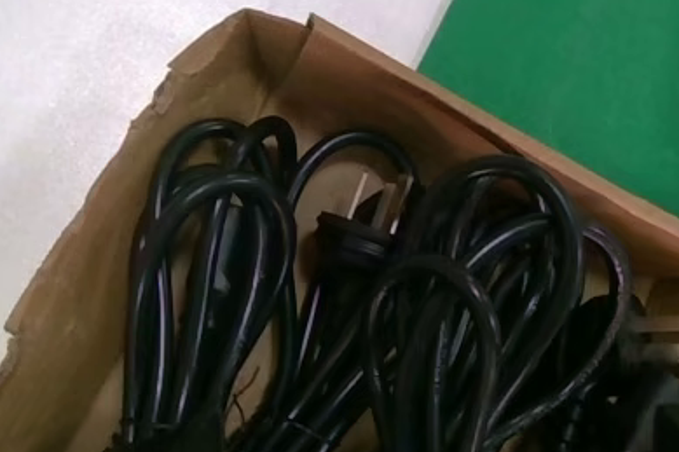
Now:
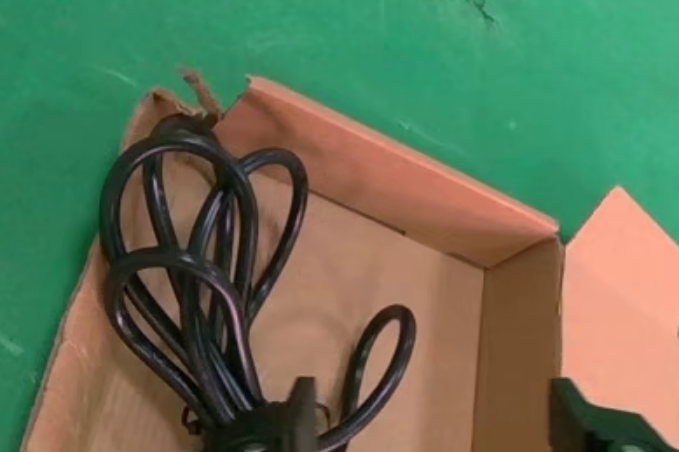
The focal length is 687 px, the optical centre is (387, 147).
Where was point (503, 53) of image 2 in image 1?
out of view
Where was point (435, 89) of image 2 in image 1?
out of view
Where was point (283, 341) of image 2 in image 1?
out of view
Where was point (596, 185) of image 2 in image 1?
out of view
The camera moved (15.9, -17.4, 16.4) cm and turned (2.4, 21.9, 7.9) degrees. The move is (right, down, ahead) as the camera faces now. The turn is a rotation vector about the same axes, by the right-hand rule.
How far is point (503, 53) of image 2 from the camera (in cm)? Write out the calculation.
In image 1: out of view, so can't triangulate
Depth ≈ 45.7 cm
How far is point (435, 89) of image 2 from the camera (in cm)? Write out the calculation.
In image 1: out of view, so can't triangulate
Depth ≈ 40.8 cm
